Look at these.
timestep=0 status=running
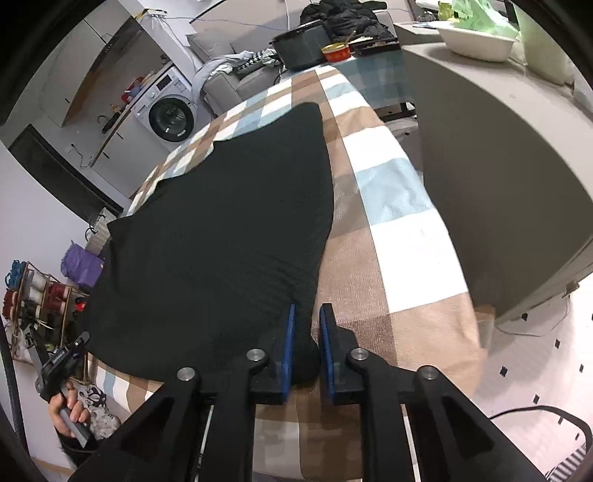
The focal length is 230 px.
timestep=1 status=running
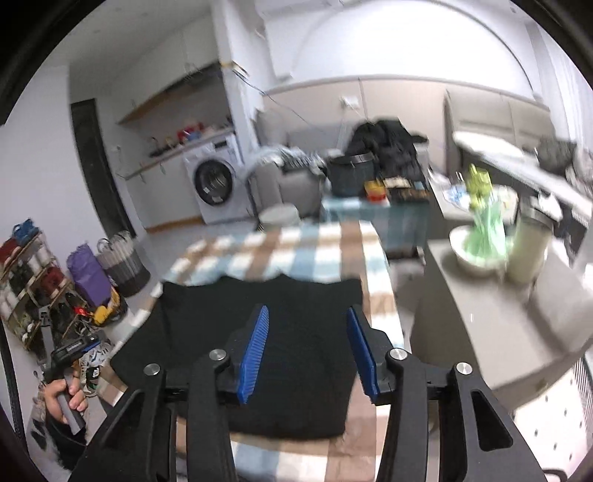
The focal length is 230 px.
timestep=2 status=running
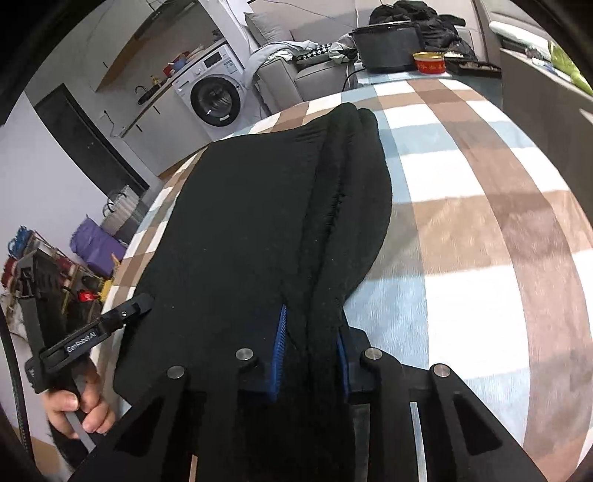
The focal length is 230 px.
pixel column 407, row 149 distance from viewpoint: 22 cm.
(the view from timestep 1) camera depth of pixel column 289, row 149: 199 cm.
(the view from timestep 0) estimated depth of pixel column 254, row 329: 15 cm.
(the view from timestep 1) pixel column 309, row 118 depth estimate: 249 cm.
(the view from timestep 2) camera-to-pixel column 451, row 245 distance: 14 cm.
